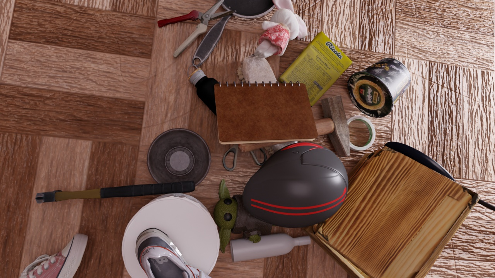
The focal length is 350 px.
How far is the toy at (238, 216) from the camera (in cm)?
84.5
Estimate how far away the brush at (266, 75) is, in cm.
90.4
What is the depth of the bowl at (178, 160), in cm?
84.6
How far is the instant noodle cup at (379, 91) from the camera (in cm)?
93.2
